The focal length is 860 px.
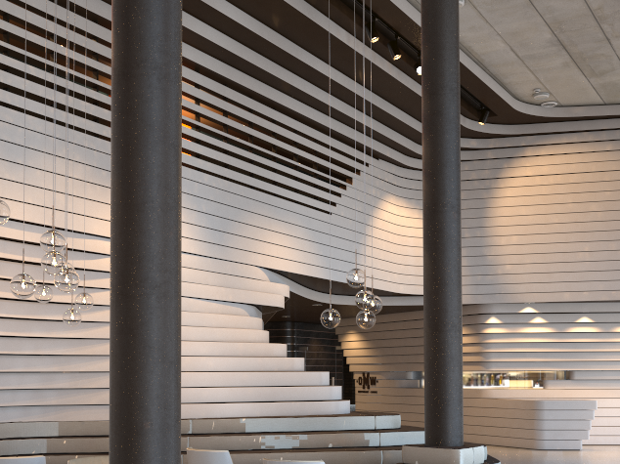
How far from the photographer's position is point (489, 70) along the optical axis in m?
13.9

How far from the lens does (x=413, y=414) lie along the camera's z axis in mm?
18247

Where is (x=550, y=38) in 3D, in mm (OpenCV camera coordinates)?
(3401, -2714, 12615)

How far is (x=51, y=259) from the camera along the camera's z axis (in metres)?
5.73

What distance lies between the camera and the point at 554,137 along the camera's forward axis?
630 inches

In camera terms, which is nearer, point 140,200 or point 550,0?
point 140,200

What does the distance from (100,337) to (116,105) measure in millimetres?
5131

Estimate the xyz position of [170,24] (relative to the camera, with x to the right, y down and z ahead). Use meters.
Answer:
(-0.74, -1.09, 4.75)

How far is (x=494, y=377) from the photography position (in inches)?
665

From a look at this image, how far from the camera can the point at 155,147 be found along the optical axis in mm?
4590

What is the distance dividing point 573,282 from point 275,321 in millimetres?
8277

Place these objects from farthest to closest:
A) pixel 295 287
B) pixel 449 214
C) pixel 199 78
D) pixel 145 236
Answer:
1. pixel 295 287
2. pixel 199 78
3. pixel 449 214
4. pixel 145 236

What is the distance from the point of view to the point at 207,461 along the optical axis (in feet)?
23.7

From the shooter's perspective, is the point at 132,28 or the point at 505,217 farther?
the point at 505,217

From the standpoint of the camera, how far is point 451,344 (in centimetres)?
821

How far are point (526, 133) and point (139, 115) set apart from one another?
40.8ft

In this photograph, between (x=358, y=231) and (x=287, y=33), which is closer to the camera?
(x=287, y=33)

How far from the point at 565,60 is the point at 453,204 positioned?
6.05 m

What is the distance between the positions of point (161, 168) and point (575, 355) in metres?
13.4

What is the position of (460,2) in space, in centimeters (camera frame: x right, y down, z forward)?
(190, -287, 1132)

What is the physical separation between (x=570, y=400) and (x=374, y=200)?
511 centimetres

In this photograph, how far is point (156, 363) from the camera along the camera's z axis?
14.5 feet

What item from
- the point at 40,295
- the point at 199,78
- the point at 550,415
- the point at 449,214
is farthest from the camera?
the point at 550,415
